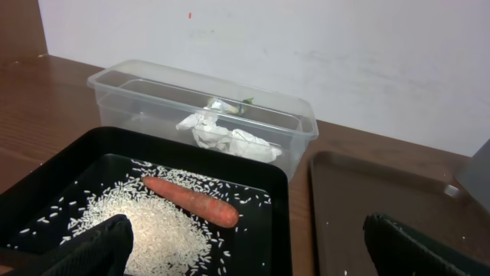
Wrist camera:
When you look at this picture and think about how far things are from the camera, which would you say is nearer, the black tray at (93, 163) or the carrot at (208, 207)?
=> the carrot
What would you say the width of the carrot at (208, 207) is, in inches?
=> 0.8 in
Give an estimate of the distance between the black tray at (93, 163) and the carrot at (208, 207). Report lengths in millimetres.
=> 178 mm
